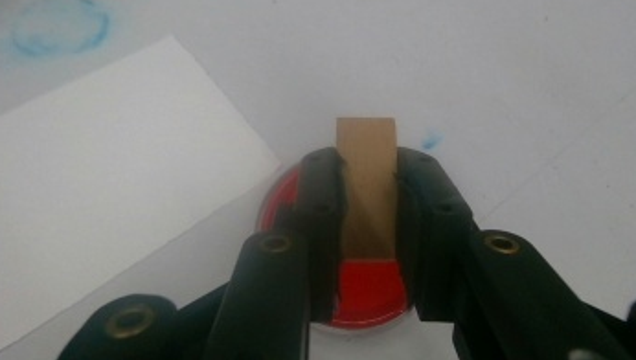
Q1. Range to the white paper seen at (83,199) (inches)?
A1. Around 7.2 in

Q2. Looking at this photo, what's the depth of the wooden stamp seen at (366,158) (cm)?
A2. Around 10.4 cm

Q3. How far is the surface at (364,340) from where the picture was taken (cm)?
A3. Around 16.6 cm

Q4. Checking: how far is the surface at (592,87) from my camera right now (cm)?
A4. Around 22.9 cm

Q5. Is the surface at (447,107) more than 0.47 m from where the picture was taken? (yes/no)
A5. No

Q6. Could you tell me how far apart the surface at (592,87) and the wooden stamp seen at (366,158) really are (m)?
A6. Around 0.202 m

